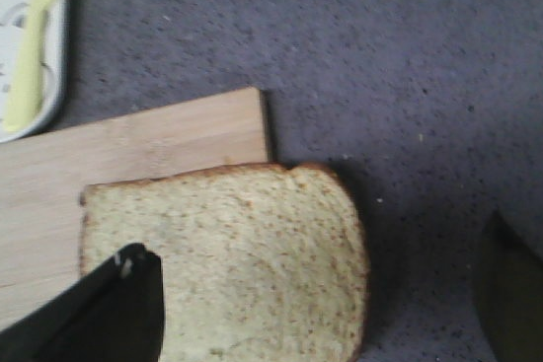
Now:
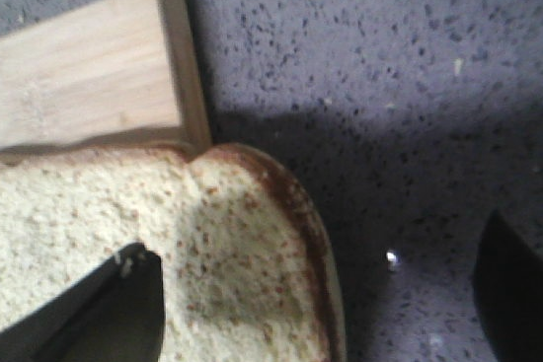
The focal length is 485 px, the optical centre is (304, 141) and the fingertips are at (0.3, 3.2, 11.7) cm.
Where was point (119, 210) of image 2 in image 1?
[239, 201]
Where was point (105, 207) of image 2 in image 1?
[228, 200]
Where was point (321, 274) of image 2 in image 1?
[365, 227]
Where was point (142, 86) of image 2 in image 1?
[242, 141]
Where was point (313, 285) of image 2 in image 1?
[362, 230]
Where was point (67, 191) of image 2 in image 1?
[201, 193]
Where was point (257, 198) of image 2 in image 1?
[329, 188]
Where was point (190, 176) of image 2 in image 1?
[290, 177]
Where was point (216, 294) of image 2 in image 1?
[302, 244]
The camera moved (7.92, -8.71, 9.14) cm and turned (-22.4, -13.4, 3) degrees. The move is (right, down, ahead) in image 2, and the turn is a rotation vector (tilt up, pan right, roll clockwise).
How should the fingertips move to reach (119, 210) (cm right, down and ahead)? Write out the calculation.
Match in image 1: (239, 201)
Lens distortion: small
Corrected for the turn = (239, 201) rotated by (22.4, 13.4, -3) degrees = (352, 8)
Shift in x = 352 - 119 = 233 px
Pixels from centre = 352 - 304 = 48 px
Depth = (focal length * move right - pixels from centre * move ahead) / shift = (485 * 7.92 - 48 * 9.14) / 233 = (3841.2 - 438.72) / 233 = 3402.48 / 233 = 14.6 cm
Right of the camera = (x - centre x) * depth / focal length = (119 - 304) * 14.6 / 485 = -5.6 cm
Down from the camera = (y - centre y) * depth / focal length = (210 - 141) * 14.6 / 485 = 2.1 cm
From the fingertips = (right, down, depth) - fingertips = (-5.6, 2.1, 14.6) - (0.3, 3.2, 11.7) = (-5.9, -1.1, 2.9) cm
Between the fingers? no
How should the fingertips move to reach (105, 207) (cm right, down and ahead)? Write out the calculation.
Match in image 1: (228, 200)
Lens distortion: small
Corrected for the turn = (228, 200) rotated by (22.4, 13.4, -3) degrees = (341, 7)
Shift in x = 341 - 105 = 236 px
Pixels from centre = 341 - 304 = 37 px
Depth = (focal length * move right - pixels from centre * move ahead) / shift = (485 * 7.92 - 37 * 9.14) / 236 = (3841.2 - 338.18) / 236 = 3503.02 / 236 = 14.8 cm
Right of the camera = (x - centre x) * depth / focal length = (105 - 304) * 14.8 / 485 = -6.1 cm
Down from the camera = (y - centre y) * depth / focal length = (207 - 141) * 14.8 / 485 = 2.0 cm
From the fingertips = (right, down, depth) - fingertips = (-6.1, 2.0, 14.8) - (0.3, 3.2, 11.7) = (-6.4, -1.2, 3.1) cm
Between the fingers? no
